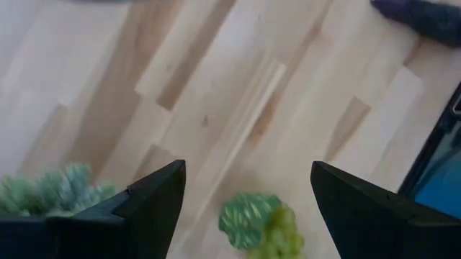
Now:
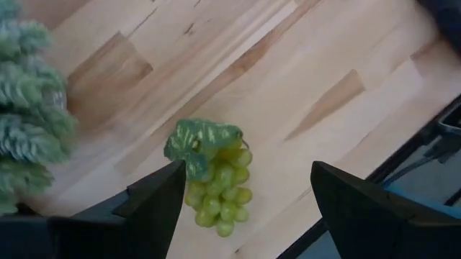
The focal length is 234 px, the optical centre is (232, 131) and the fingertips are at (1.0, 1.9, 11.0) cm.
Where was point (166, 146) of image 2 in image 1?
[220, 223]
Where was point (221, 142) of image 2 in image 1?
[266, 214]
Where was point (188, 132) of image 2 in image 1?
[236, 212]
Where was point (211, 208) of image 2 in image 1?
out of view
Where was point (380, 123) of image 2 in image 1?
[396, 130]
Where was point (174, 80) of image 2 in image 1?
[208, 164]
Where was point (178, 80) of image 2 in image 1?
[210, 163]
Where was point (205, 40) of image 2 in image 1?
[221, 124]
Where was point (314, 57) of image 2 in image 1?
[316, 101]
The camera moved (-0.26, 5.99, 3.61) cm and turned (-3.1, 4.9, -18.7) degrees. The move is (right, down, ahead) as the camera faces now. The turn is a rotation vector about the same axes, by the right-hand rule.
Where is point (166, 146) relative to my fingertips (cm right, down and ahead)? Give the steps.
In image 1: (220, 223)
Lens distortion: small
Without the rotation = (220, 223) rotated by (3.1, -4.9, 18.7) degrees = (174, 198)
Parallax in y = 198 - 146 = 52 px
Pixels from centre = 198 - 131 = 67 px
Depth = (focal length · move down - pixels from centre · move ahead) / parallax = (234 · 5.99 - 67 · 3.61) / 52 = (1401.66 - 241.87) / 52 = 1159.79 / 52 = 22.3 cm
Right of the camera = (x - centre x) · depth / focal length = (166 - 232) · 22.3 / 234 = -6.3 cm
Down from the camera = (y - centre y) · depth / focal length = (146 - 131) · 22.3 / 234 = 1.4 cm
From the fingertips = (right, down, depth) - fingertips = (-6.3, 1.4, 22.3) - (1.0, 1.9, 11.0) = (-7.3, -0.5, 11.3) cm
Between the fingers? no
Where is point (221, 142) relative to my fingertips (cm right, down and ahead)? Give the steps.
In image 1: (266, 214)
Lens distortion: small
Without the rotation = (266, 214) rotated by (3.1, -4.9, 18.7) degrees = (220, 203)
Parallax in y = 203 - 142 = 61 px
Pixels from centre = 203 - 131 = 72 px
Depth = (focal length · move down - pixels from centre · move ahead) / parallax = (234 · 5.99 - 72 · 3.61) / 61 = (1401.66 - 259.92) / 61 = 1141.74 / 61 = 18.7 cm
Right of the camera = (x - centre x) · depth / focal length = (221 - 232) · 18.7 / 234 = -0.9 cm
Down from the camera = (y - centre y) · depth / focal length = (142 - 131) · 18.7 / 234 = 0.9 cm
From the fingertips = (right, down, depth) - fingertips = (-0.9, 0.9, 18.7) - (1.0, 1.9, 11.0) = (-1.9, -1.0, 7.7) cm
Between the fingers? no
